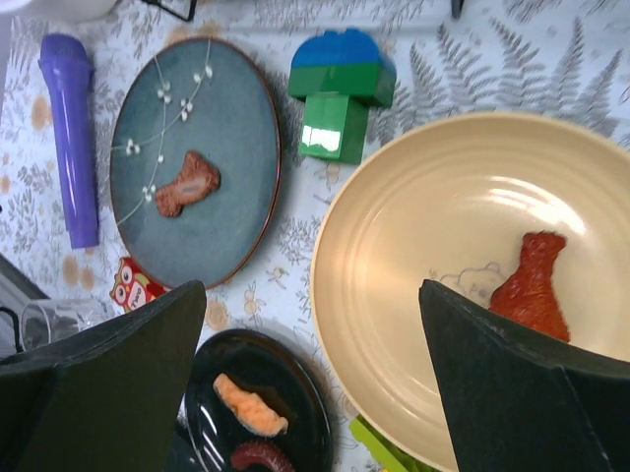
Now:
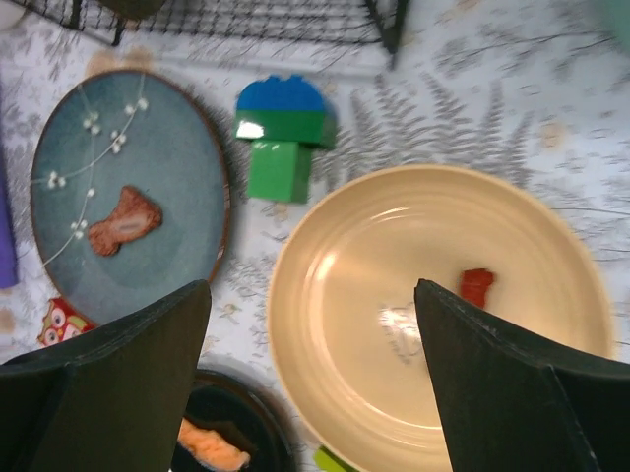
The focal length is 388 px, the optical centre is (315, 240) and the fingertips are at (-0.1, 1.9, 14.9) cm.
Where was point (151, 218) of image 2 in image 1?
[209, 180]
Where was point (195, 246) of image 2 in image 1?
[247, 208]
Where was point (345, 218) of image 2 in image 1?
[394, 179]
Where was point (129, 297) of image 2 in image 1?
[186, 257]
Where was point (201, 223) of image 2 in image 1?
[254, 186]
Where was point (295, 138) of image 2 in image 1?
[347, 92]
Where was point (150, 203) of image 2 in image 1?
[210, 166]
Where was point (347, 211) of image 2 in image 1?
[397, 172]
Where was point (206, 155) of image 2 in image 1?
[262, 118]
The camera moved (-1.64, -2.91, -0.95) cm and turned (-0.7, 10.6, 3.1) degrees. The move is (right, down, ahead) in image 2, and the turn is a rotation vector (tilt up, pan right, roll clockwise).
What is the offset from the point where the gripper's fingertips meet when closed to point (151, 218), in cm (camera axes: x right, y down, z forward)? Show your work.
In image 1: (209, 180)
Lens distortion: small
Without the rotation = (209, 180) rotated by (0.7, -10.6, -3.1) degrees = (123, 179)
Disparity in y = 179 - 218 = -39 px
Pixels from centre = 179 - 240 = -61 px
Depth = (focal length * move down - pixels from centre * move ahead) / disparity = (388 * (-2.91) - (-61) * (-0.95)) / (-39) = (-1129.08 - 57.95) / (-39) = -1187.03 / (-39) = 30.4 cm
Right of the camera = (x - centre x) * depth / focal length = (151 - 315) * 30.4 / 388 = -12.8 cm
Down from the camera = (y - centre y) * depth / focal length = (218 - 240) * 30.4 / 388 = -1.7 cm
From the fingertips = (right, down, depth) - fingertips = (-12.8, -1.7, 30.4) - (-0.1, 1.9, 14.9) = (-12.7, -3.6, 15.5) cm
Between the fingers? no
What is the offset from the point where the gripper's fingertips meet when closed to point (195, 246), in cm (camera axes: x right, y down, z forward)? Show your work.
In image 1: (247, 208)
Lens distortion: small
Without the rotation = (247, 208) rotated by (0.7, -10.6, -3.1) degrees = (168, 207)
Disparity in y = 207 - 246 = -39 px
Pixels from centre = 207 - 240 = -33 px
Depth = (focal length * move down - pixels from centre * move ahead) / disparity = (388 * (-2.91) - (-33) * (-0.95)) / (-39) = (-1129.08 - 31.35) / (-39) = -1160.43 / (-39) = 29.8 cm
Right of the camera = (x - centre x) * depth / focal length = (195 - 315) * 29.8 / 388 = -9.2 cm
Down from the camera = (y - centre y) * depth / focal length = (246 - 240) * 29.8 / 388 = 0.5 cm
From the fingertips = (right, down, depth) - fingertips = (-9.2, 0.5, 29.8) - (-0.1, 1.9, 14.9) = (-9.1, -1.4, 14.9) cm
Between the fingers? no
